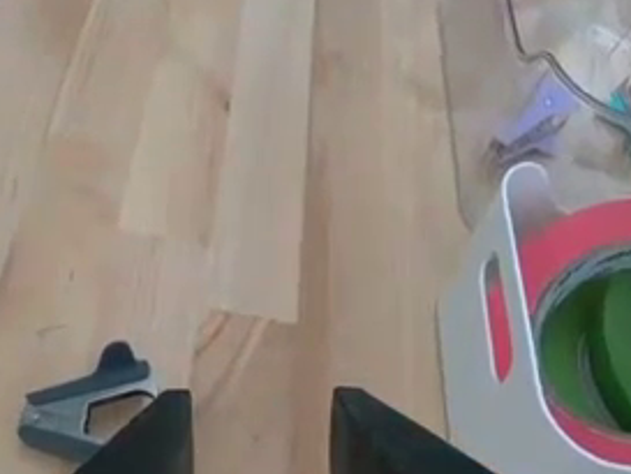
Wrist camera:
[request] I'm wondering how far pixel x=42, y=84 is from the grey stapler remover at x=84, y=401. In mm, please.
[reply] 201 millimetres
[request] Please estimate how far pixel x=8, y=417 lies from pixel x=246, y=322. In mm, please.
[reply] 115 millimetres
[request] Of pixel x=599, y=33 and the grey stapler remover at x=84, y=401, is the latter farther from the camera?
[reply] nope
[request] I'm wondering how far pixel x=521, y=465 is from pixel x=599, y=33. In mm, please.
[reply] 396 millimetres
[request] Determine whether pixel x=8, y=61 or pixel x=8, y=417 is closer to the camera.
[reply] pixel x=8, y=417
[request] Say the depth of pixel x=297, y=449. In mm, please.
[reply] 316 millimetres
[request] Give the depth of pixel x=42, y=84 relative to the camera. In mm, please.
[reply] 403 millimetres
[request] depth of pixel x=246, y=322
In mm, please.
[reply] 348 millimetres
